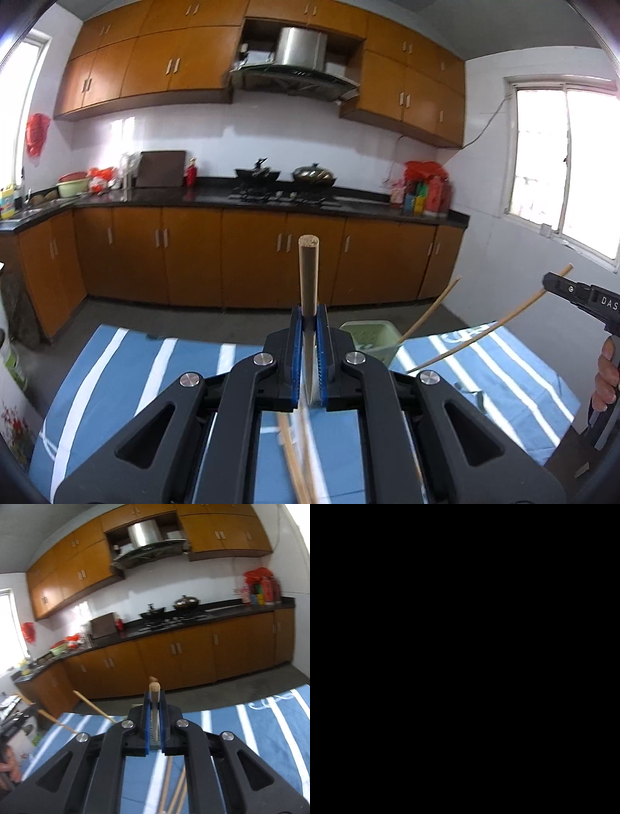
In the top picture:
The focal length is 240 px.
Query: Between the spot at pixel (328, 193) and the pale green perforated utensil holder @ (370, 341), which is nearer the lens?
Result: the pale green perforated utensil holder @ (370, 341)
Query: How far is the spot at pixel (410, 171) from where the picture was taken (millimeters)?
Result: ~1965 millimeters
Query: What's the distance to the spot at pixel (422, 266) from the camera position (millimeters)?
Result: ~1780 millimeters
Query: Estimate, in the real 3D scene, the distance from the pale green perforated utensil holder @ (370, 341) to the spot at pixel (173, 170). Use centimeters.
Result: ~181.3 centimeters
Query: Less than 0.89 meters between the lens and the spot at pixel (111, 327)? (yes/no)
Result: yes
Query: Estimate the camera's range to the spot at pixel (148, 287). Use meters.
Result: ~1.324 meters
